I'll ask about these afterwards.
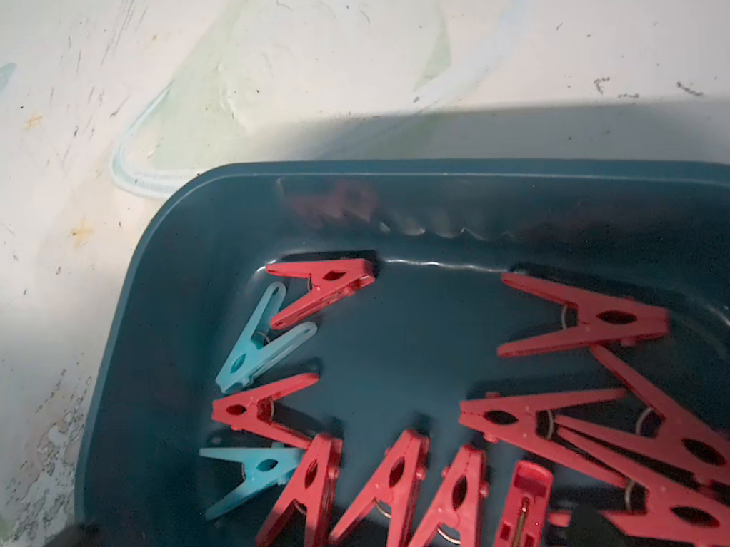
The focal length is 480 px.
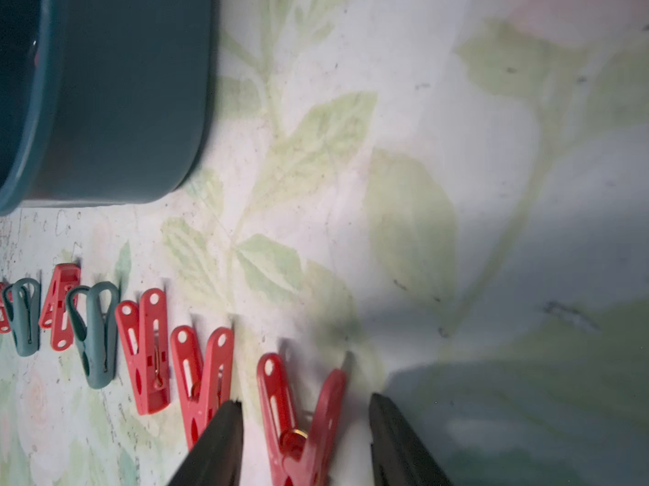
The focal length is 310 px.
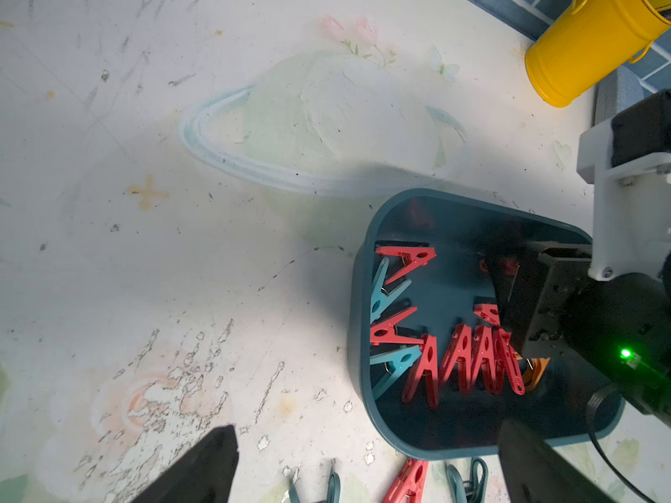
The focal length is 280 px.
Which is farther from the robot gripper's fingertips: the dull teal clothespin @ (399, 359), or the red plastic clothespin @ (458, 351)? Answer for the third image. red plastic clothespin
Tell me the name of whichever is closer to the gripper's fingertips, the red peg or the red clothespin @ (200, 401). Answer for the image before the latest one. red clothespin
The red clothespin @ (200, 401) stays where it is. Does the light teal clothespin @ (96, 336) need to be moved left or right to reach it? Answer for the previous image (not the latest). right
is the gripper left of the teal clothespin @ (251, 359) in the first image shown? No
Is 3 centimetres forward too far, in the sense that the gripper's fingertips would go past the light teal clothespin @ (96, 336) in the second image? No
